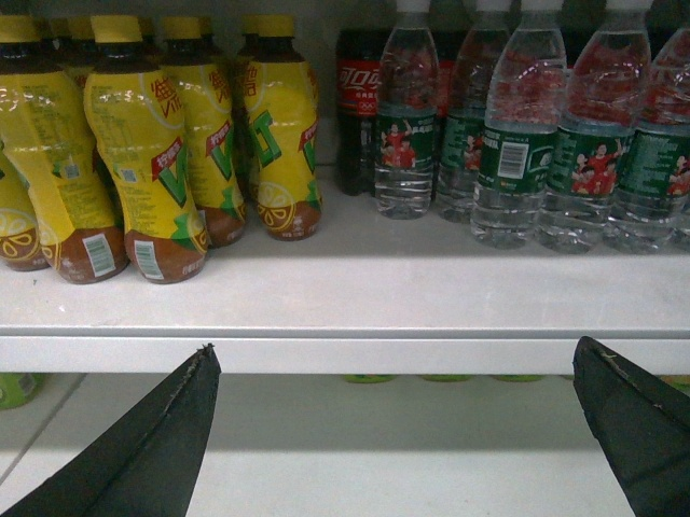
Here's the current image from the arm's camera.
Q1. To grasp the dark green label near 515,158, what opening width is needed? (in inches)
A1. Around 2.4 in.

